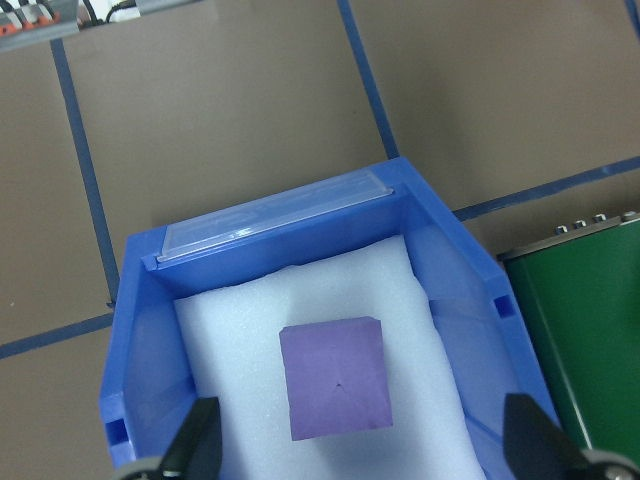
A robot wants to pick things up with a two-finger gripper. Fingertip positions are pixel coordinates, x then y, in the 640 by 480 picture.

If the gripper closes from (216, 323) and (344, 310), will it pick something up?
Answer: No

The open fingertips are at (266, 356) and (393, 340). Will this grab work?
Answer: Yes

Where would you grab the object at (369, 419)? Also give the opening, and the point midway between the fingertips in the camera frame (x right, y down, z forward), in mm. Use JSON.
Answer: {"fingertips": [[270, 379], [395, 361]], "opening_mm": 78, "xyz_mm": [6, 80, 287]}

